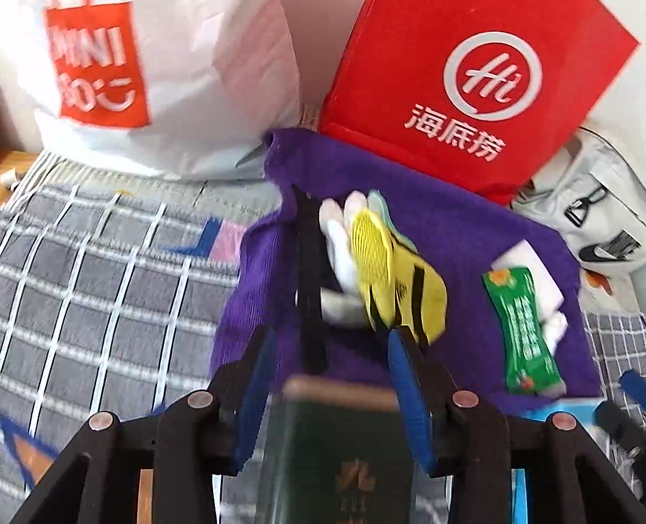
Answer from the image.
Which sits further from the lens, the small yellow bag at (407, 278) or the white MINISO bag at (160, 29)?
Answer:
The small yellow bag
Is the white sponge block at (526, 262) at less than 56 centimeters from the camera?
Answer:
Yes
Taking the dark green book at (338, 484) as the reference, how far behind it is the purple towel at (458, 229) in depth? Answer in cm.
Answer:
Roughly 18.9 centimeters
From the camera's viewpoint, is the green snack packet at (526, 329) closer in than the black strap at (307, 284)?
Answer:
No
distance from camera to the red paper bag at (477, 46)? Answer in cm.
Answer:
Roughly 19.9 centimeters
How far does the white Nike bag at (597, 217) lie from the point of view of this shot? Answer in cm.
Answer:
Roughly 32.0 centimeters
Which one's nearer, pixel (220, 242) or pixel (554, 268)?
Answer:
Pixel (220, 242)
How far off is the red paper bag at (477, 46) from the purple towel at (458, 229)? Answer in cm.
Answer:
Roughly 18.5 centimeters
